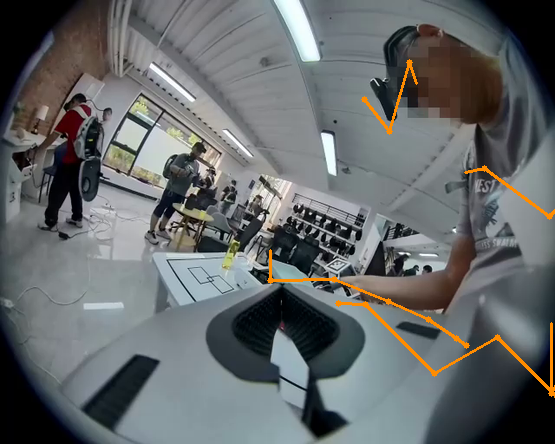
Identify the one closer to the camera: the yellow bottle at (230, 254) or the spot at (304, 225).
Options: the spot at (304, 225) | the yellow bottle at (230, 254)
the yellow bottle at (230, 254)
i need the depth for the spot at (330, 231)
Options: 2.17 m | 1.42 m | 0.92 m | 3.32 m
3.32 m
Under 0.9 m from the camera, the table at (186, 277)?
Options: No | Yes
Yes
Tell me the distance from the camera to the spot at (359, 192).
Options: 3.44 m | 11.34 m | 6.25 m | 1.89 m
3.44 m
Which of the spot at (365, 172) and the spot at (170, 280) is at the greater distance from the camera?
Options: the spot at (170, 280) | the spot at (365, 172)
the spot at (365, 172)
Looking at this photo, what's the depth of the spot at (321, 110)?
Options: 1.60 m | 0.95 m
1.60 m
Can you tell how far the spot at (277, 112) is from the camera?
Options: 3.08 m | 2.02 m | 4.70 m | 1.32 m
2.02 m
